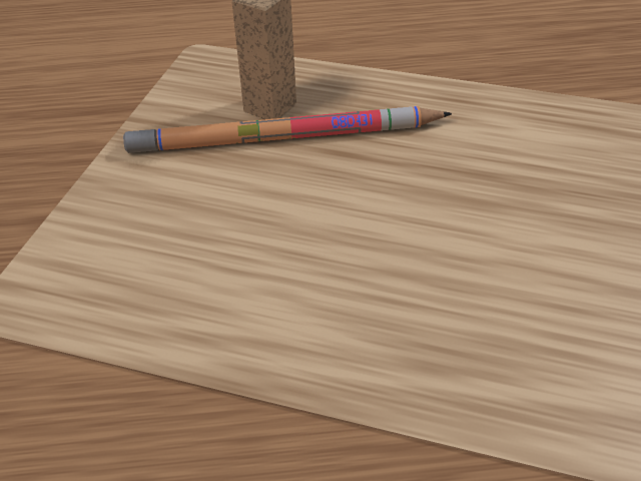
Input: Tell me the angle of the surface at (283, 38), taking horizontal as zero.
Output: 90°
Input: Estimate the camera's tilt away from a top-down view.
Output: 47°
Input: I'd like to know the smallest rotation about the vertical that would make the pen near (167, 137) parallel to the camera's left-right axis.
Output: 6°
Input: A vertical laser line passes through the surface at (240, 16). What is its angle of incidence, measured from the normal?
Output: 90°
